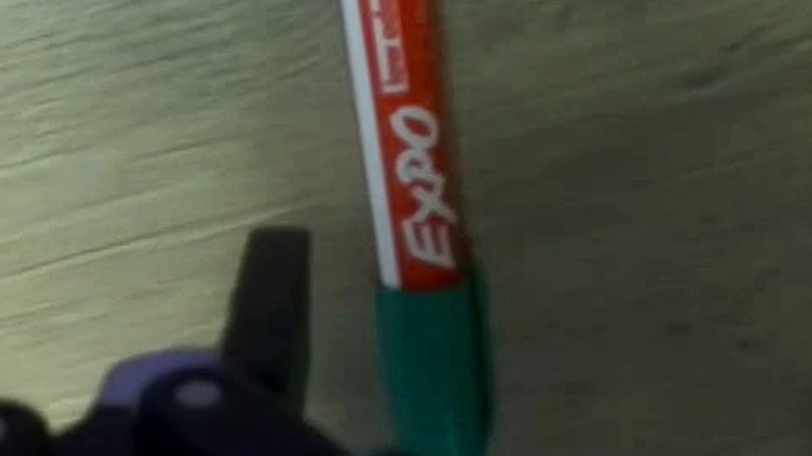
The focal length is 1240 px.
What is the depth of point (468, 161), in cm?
25.0
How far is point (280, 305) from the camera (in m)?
0.136
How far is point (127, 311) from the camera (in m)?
0.256
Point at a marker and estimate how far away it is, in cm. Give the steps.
Location: (431, 331)
Endpoints: (367, 178), (454, 167)
Size in pixels = sqrt((454 - 367)**2 + (178 - 167)**2) = 88 px
Real size ~ 1.7 cm
Distance from the camera = focal length * real size / size in pixels = 1240 * 1.7 / 88 = 24.0 cm
